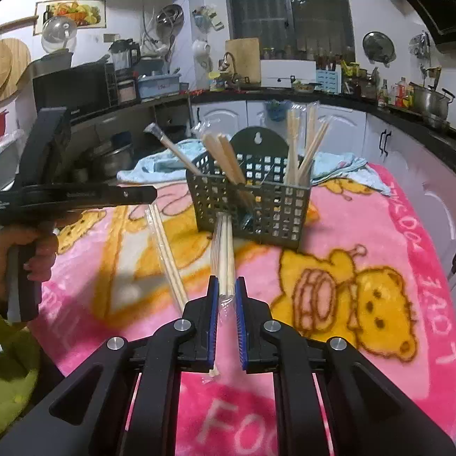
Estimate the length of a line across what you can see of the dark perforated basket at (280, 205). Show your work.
True span: about 17.3 cm
Edges: (236, 236), (260, 127)
Span in pixels = sqrt((260 - 236)^2 + (236 - 127)^2) = 112 px
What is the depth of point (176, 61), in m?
1.444
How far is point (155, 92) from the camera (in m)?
1.138
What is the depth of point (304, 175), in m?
0.283
